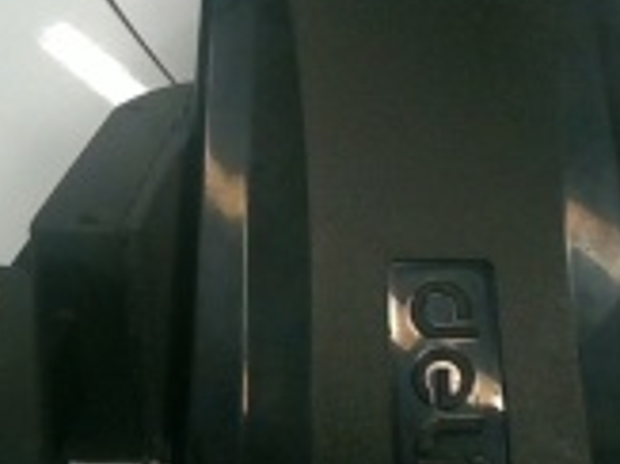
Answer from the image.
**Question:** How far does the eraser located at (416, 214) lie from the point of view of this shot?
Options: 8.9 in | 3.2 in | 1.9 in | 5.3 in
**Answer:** 3.2 in

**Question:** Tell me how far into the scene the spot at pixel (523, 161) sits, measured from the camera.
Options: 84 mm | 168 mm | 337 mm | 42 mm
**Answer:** 84 mm

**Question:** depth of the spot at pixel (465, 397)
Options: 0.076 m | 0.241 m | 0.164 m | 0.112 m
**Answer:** 0.076 m

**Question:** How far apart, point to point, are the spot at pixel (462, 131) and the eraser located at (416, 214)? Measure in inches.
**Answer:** 0.4 in

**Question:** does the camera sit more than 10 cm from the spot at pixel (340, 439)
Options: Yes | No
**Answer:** No

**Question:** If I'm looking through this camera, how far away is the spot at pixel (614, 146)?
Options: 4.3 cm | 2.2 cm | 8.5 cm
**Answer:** 8.5 cm

